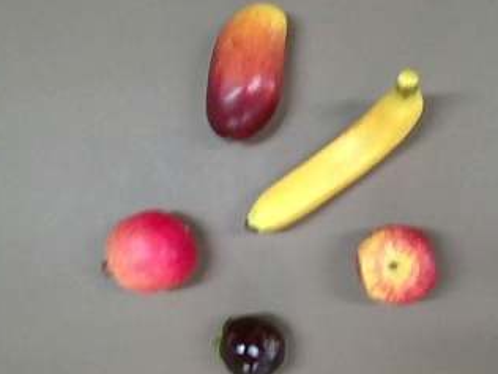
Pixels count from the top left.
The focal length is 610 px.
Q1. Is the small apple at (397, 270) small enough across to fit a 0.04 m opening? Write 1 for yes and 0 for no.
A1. 0

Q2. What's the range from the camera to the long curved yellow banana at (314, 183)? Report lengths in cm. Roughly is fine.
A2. 53 cm

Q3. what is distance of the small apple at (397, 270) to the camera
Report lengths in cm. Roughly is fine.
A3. 51 cm

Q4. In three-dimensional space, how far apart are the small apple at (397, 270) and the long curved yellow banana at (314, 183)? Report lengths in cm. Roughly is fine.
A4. 11 cm

